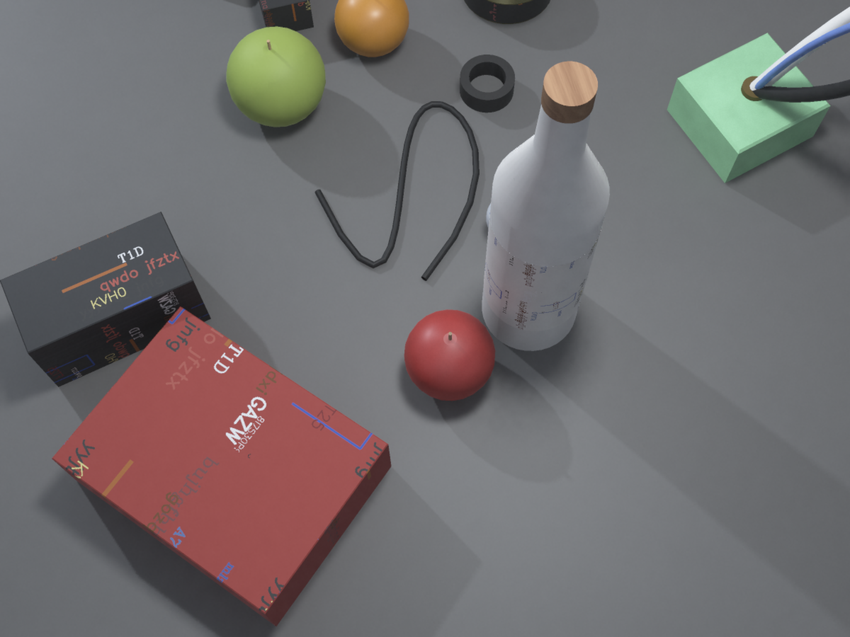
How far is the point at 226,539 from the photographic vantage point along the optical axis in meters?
0.753

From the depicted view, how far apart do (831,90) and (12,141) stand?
672 mm

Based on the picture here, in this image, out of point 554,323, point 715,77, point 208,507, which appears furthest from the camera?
point 715,77

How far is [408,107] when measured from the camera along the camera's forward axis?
0.963 metres

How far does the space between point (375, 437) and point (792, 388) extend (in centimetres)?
33.0

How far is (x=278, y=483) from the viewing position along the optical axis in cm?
76.9

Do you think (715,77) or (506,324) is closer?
(506,324)

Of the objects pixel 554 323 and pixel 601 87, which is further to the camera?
pixel 601 87

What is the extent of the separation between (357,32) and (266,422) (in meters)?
0.358

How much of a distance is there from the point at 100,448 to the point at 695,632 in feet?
1.451

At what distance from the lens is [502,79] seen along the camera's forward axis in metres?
0.968

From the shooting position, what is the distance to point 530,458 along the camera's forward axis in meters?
0.834

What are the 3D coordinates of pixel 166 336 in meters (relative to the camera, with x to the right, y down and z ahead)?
(-0.191, 0.013, 0.814)

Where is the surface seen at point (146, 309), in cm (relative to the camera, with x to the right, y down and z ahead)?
(-20.8, -0.7, 82.2)

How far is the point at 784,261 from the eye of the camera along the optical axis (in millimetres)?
899

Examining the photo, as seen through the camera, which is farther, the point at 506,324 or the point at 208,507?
the point at 506,324

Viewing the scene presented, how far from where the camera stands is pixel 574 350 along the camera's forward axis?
86.9 centimetres

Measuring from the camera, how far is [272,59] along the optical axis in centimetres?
89.3

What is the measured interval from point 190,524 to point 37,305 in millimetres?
202

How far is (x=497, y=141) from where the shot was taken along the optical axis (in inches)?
37.33

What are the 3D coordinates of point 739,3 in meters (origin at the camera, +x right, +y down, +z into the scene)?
(0.287, -0.288, 1.005)

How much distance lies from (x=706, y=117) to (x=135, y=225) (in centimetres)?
46.5

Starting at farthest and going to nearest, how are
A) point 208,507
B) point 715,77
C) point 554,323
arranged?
point 715,77, point 554,323, point 208,507
